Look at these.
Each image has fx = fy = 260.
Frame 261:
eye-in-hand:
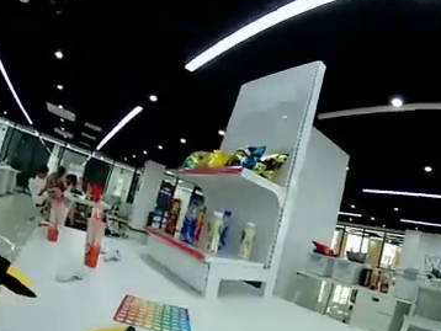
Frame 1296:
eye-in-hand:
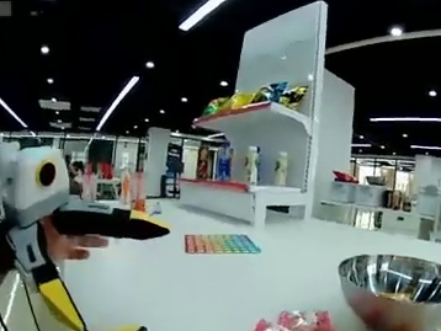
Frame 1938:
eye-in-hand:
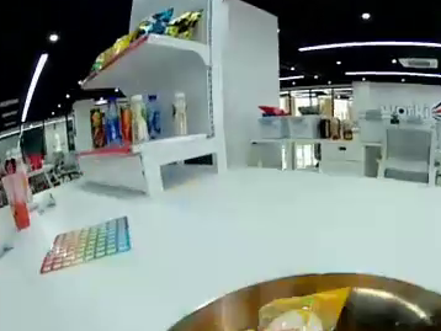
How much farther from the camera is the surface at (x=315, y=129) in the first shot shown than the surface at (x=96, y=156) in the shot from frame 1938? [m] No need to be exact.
2.2 meters
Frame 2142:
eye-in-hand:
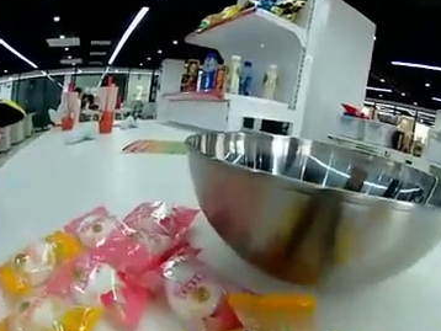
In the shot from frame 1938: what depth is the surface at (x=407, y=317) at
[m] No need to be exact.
~0.1 meters
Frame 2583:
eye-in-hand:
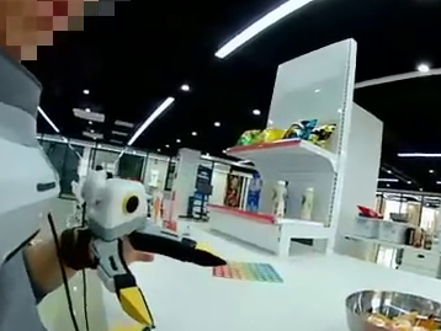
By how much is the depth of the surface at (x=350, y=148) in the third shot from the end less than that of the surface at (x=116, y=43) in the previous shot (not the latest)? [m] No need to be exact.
4.0 meters
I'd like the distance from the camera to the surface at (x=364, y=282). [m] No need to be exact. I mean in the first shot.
~2.1 meters
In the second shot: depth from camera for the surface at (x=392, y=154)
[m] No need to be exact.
~4.9 meters
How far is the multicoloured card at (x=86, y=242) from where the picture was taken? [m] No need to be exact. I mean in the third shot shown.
~0.5 meters
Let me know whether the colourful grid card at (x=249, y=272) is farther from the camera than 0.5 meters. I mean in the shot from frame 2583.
yes
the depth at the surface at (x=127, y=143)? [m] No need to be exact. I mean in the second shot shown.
~7.4 meters
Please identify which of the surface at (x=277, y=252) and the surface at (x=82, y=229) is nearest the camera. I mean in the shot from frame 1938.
the surface at (x=277, y=252)
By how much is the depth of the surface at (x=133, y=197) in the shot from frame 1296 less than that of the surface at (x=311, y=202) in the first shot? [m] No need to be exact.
2.1 meters
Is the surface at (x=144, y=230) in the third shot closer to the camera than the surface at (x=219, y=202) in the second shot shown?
yes
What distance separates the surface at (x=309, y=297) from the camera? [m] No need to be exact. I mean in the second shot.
~0.4 meters
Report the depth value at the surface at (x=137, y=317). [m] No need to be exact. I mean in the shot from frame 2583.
~0.2 meters
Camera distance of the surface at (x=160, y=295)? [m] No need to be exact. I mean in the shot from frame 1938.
~0.3 meters
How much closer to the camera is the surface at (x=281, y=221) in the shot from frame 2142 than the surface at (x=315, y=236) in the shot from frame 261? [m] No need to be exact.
3.0 meters
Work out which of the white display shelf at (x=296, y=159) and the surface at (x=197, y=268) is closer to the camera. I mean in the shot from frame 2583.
the surface at (x=197, y=268)
